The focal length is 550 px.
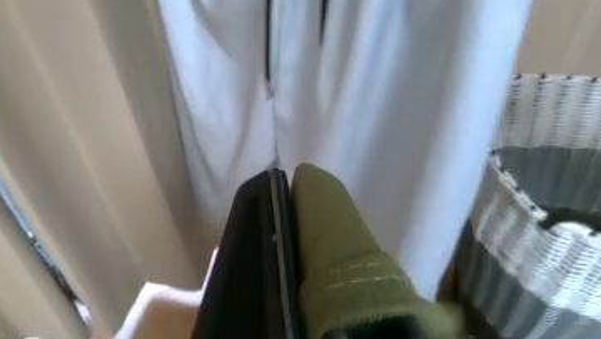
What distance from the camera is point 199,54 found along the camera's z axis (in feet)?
2.02

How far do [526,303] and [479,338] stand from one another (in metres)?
0.18

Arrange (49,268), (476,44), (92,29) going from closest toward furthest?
(476,44), (92,29), (49,268)

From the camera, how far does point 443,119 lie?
40.6 cm

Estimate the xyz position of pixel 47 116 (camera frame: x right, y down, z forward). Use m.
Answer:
(-0.346, -0.073, 0.718)

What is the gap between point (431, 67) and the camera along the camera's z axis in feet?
1.31

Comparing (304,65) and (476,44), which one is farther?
(304,65)

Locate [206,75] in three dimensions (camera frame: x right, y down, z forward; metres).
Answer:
(-0.111, -0.107, 0.631)

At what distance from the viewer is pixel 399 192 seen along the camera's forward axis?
19.16 inches

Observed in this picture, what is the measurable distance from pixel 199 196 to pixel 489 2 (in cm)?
66.3

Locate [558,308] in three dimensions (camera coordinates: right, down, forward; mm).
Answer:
(351, 192, 765)

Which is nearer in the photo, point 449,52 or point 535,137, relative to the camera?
point 449,52

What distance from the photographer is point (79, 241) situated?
890mm

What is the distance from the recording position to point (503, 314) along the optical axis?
87.2cm

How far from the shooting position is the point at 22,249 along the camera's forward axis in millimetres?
815

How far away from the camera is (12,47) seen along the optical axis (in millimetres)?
639

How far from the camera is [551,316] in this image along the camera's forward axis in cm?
78.5

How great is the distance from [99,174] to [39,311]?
0.33m

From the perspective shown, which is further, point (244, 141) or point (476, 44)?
point (244, 141)

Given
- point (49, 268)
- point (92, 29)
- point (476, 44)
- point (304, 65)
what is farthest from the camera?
point (49, 268)

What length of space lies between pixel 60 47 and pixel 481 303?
750mm

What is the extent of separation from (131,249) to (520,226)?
2.226ft

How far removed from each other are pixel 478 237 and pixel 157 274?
636 millimetres
